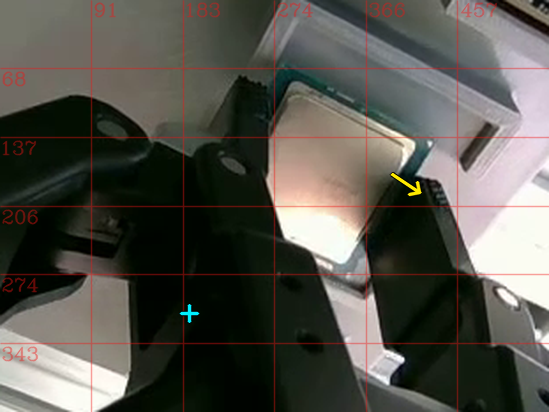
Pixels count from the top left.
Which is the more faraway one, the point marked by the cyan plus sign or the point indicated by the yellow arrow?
The point indicated by the yellow arrow.
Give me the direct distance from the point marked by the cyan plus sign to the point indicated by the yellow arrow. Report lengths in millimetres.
70 millimetres.
